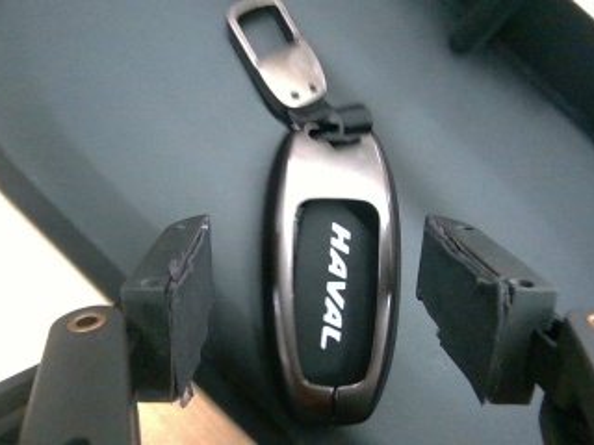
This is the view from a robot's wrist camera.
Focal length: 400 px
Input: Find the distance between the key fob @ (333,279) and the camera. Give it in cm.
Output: The z-distance from the camera to the key fob @ (333,279) is 10.3 cm.
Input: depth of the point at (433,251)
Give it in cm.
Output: Seen from the camera, the point at (433,251) lies at a depth of 9.0 cm.
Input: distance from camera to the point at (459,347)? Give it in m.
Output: The point at (459,347) sits 0.080 m from the camera.
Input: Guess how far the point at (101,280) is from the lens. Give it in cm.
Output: From the viewpoint of this photo, the point at (101,280) is 12.6 cm away.
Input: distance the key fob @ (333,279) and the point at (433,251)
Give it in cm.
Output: From the key fob @ (333,279) to the point at (433,251) it is 2.6 cm.
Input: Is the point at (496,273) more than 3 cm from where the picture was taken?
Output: yes
